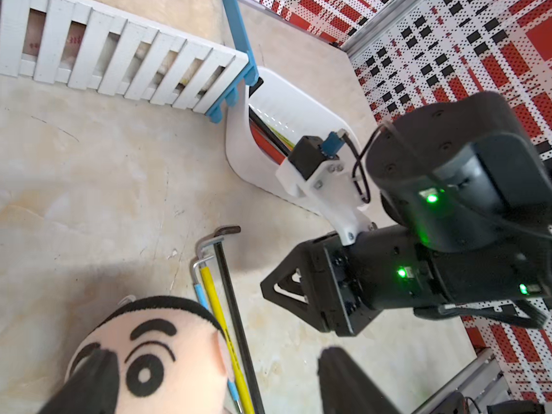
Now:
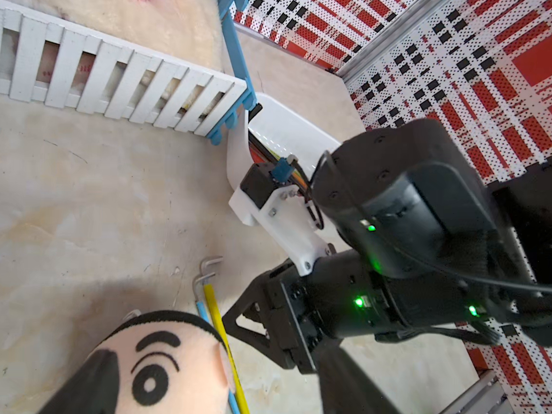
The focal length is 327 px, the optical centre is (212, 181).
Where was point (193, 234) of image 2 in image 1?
[191, 216]
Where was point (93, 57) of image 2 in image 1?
[83, 27]
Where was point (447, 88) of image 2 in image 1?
[456, 63]
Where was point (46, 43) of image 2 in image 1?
[31, 12]
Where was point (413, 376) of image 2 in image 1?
[412, 356]
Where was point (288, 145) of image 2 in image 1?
[290, 122]
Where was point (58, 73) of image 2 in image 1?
[46, 45]
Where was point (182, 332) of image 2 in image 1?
[178, 319]
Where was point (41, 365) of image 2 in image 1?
[34, 352]
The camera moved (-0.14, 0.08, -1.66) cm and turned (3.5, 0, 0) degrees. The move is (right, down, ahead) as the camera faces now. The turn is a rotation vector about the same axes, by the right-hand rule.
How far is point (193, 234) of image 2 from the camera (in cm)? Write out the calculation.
Same point in image 1: (191, 216)
Lens distortion: small
Corrected for the turn = (191, 216) rotated by (-3.5, 0, 0) degrees = (191, 236)
Parallax in x = 191 - 193 = -2 px, too small to triangulate
Depth by eye ≈ 39.2 cm
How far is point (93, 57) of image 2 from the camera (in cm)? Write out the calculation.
Same point in image 1: (83, 27)
Lens distortion: small, but non-square pixels can throw off triangulation
Depth by eye ≈ 33.0 cm
